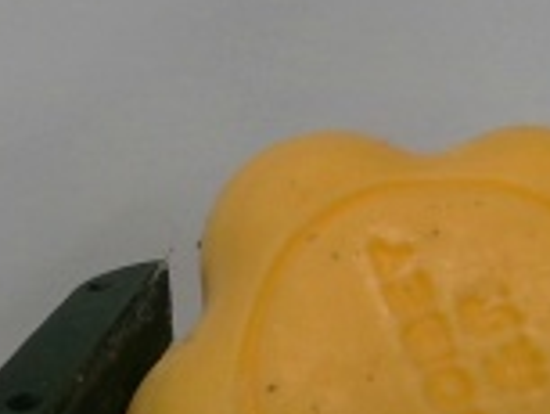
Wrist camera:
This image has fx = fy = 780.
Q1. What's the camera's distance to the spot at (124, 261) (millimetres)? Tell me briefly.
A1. It's 155mm away.

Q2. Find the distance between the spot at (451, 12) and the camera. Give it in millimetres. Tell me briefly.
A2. It's roughly 179mm from the lens.

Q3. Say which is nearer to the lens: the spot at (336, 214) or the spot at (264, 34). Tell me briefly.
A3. The spot at (336, 214) is closer.

